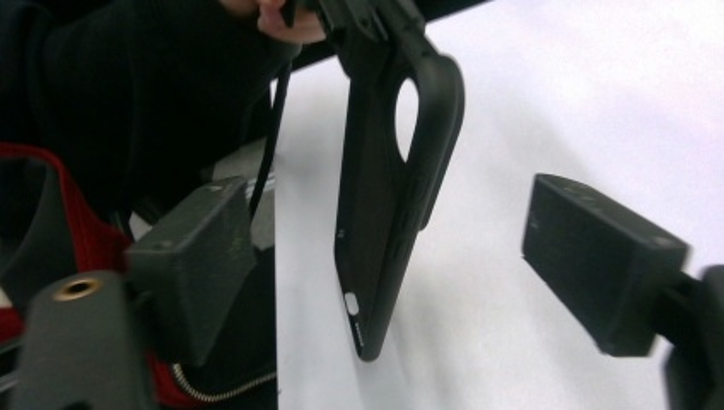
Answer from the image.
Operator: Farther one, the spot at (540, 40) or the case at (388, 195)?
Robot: spot at (540, 40)
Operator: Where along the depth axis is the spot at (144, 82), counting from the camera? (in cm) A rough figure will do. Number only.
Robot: 26
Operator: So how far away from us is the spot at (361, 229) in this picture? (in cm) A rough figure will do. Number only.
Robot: 18
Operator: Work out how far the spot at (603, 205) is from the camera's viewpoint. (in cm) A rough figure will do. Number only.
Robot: 8
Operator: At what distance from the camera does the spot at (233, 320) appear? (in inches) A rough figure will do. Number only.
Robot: 12
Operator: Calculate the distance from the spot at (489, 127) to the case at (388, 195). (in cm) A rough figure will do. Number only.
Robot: 23
